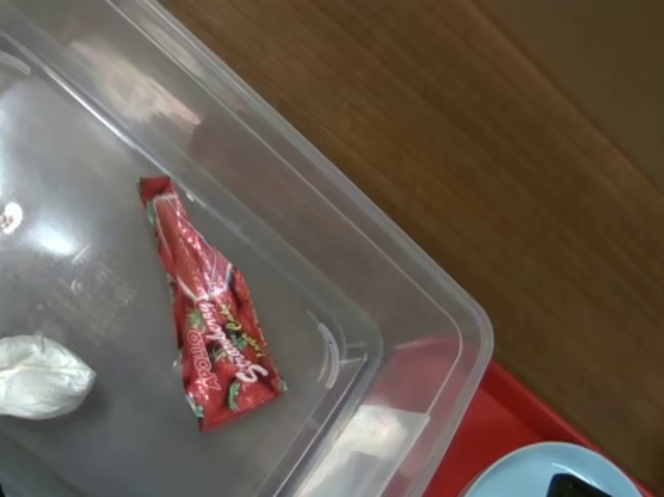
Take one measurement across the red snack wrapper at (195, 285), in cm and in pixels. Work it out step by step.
Physical size ~ 13.4 cm
Endpoints: (155, 178), (243, 412)
Apparent size = sqrt((243 - 155)**2 + (412 - 178)**2) = 250 px
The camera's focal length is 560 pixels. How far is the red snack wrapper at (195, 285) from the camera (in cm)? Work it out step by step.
Depth = focal length * physical size / apparent size = 560 * 13.4 / 250 = 30.0 cm
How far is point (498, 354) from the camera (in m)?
0.374
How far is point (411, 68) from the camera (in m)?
0.393
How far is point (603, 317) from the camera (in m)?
0.411
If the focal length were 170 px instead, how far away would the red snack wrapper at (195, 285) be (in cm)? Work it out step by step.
Depth = focal length * physical size / apparent size = 170 * 13.4 / 250 = 9.1 cm
